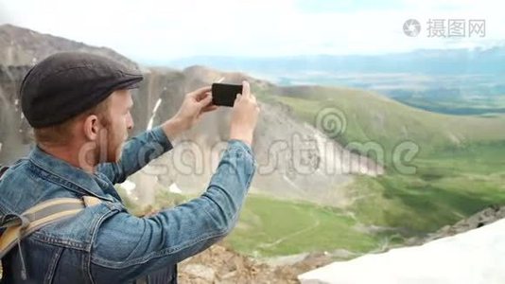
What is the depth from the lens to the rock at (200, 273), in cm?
233.4
